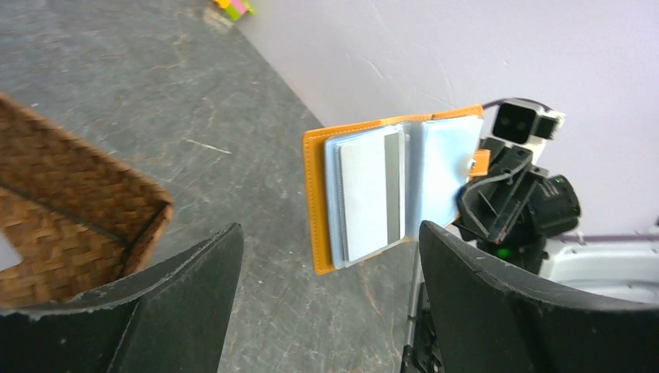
Find the left/right offset of the woven tray at x=85, y=211 relative to the tips of the gripper. Measure in centimeters.
Answer: 18.9 to the left
If we only count the gripper's forward direction, how far is the card holder at x=408, y=128 from the fingertips in centimeters?
Answer: 10.3
Moving forward 3 cm along where it's aimed, does the hand stay short of the woven tray at x=85, y=211? (Y/N)
Answer: Y
Is the card holder at x=408, y=128 on the gripper's right or left side?
Answer: right
